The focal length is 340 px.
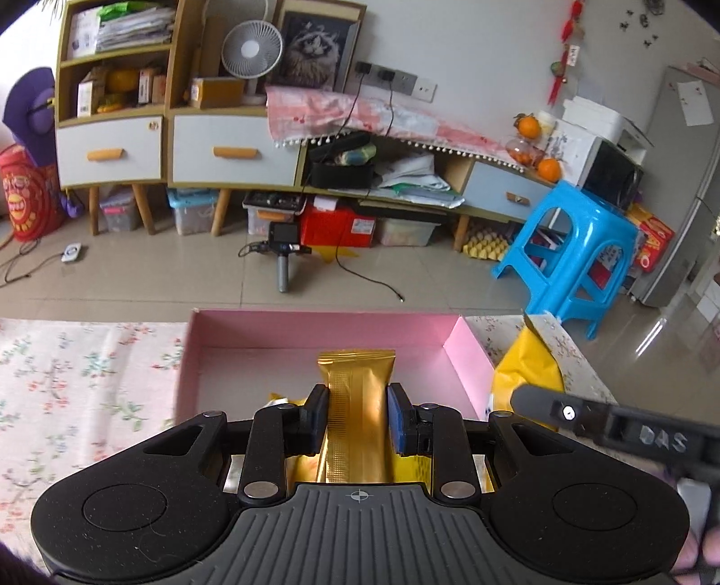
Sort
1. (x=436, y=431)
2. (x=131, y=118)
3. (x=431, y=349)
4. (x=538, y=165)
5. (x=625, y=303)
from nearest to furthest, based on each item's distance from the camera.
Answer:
(x=436, y=431), (x=431, y=349), (x=131, y=118), (x=538, y=165), (x=625, y=303)

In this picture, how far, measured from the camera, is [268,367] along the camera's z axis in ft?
0.89

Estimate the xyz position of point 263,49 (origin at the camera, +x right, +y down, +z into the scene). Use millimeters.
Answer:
(-269, -721, 689)

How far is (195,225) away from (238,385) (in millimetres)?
865

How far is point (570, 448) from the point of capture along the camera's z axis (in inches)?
2.71

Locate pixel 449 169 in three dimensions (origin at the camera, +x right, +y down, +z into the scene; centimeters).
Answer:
(30.2, -48.1, 104.9)

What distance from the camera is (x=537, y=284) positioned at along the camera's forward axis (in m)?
0.97

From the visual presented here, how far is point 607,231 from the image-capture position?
2.573 ft

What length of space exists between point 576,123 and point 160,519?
5.150ft

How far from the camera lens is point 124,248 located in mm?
823

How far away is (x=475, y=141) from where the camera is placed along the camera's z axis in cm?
95.6

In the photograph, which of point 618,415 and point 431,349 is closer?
point 618,415

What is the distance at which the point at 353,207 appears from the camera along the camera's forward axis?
3.290 ft

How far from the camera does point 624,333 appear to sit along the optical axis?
3.939 feet

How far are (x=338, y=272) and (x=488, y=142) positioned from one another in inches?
26.54

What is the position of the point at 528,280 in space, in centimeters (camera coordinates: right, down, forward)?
(55.4, -10.3, 101.8)

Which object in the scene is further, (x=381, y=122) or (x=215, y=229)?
(x=215, y=229)

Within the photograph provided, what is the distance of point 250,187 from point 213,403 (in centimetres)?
78.9

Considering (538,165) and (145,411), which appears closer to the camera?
(145,411)

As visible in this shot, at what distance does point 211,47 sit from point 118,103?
1.028 feet

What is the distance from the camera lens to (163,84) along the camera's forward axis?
67.5 cm

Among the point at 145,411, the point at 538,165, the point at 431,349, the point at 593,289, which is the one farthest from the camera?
the point at 538,165

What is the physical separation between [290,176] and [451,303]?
0.60 meters
